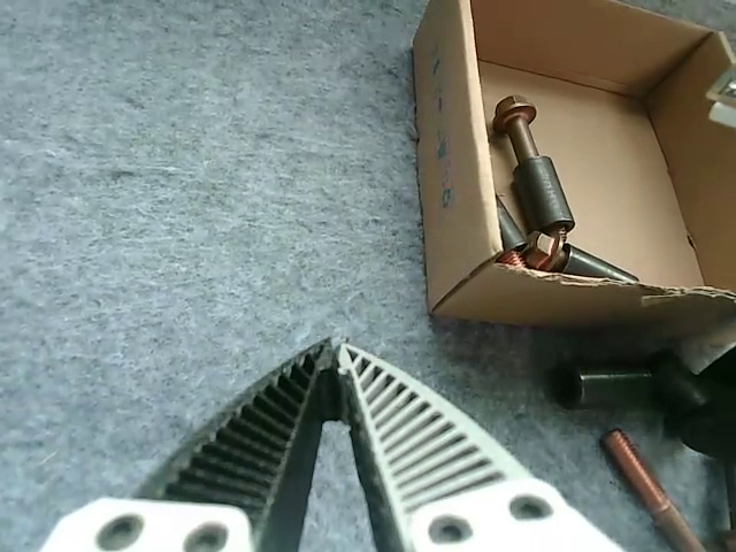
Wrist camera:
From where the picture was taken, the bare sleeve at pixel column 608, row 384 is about 19.2 cm away.
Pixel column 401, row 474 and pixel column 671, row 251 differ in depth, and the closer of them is pixel column 401, row 474.
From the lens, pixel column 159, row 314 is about 17.4 cm away.
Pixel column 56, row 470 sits 14.7 cm from the camera.
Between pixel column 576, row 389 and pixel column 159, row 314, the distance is 15.1 cm.
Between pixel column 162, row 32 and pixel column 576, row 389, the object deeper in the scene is pixel column 162, row 32.
